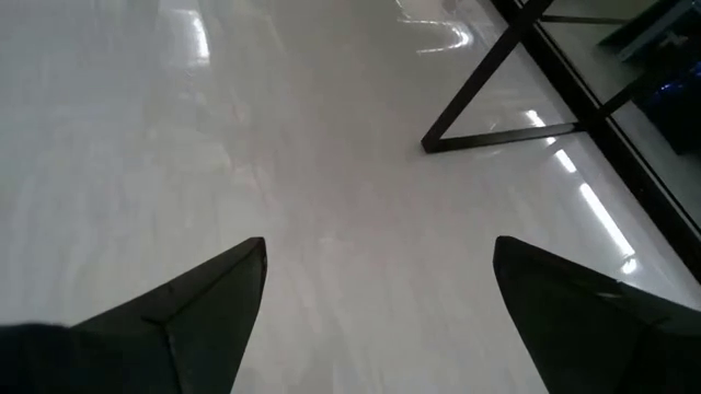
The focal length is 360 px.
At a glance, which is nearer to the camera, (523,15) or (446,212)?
(523,15)

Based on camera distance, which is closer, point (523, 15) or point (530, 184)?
point (523, 15)

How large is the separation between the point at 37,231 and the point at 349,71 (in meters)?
0.22

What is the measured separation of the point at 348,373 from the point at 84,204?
15.4 centimetres

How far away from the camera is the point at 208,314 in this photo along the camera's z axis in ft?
0.23

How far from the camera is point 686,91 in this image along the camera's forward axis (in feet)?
7.16

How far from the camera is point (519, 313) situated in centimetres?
9.5

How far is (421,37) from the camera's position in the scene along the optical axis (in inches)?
13.09

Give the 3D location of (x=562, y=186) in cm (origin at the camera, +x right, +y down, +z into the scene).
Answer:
(17.8, -0.8, 29.5)

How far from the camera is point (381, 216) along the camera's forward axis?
8.79 inches

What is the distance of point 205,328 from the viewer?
7.0cm

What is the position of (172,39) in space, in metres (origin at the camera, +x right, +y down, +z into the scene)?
(-0.120, -0.106, 0.238)

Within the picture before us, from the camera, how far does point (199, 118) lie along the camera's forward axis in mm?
215

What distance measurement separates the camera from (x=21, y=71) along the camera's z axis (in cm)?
19.3

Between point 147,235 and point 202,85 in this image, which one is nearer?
point 147,235

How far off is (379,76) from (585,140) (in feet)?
0.70

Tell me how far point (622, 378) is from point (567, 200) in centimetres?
26.0

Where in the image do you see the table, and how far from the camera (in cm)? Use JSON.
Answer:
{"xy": [377, 317], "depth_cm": 19.1}
